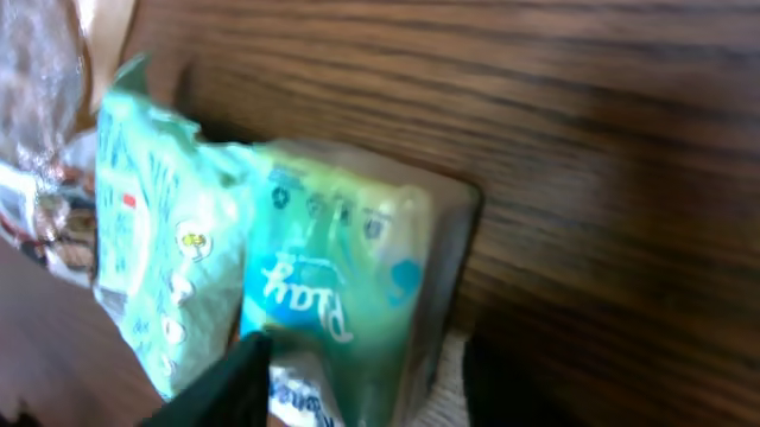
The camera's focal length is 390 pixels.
Which way should I jog the tool to line it up with the teal packet at (175, 215), left or right? Tell me briefly. Left, as far as I can tell.
Homework: in the wrist camera image, how far above or below the gripper axis is the teal packet at (175, 215)? Tell me briefly. Offset is 25 millimetres up.
How far ahead of your fingertips is the teal packet at (175, 215), counting only the way the gripper faces? Tell me briefly. 27 millimetres ahead.
